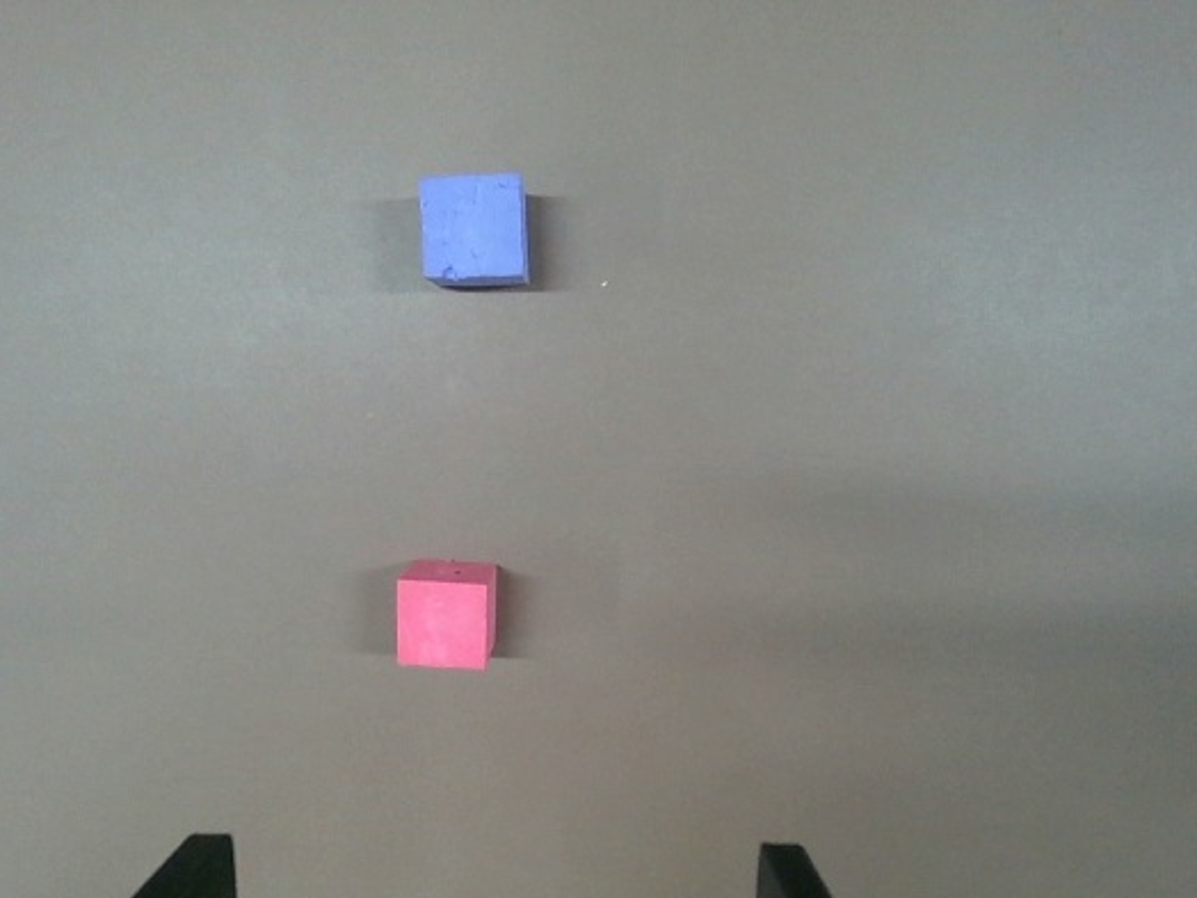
i want the purple-blue cube at x=471, y=231 where the pinkish-red cube at x=444, y=615 is. how far left/right, up/down and forward/back in camera terms?
[A] 0.022 metres to the right, 0.235 metres down, 0.049 metres forward
[B] 0.022 metres to the left, 0.235 metres down, 0.049 metres forward
[C] 0.022 metres to the left, 0.235 metres up, 0.049 metres forward
[D] 0.022 metres to the right, 0.235 metres up, 0.049 metres forward
Answer: B
Does the width of the pinkish-red cube at x=444, y=615 exceed 0.03 metres?
[A] Yes
[B] No
Answer: A
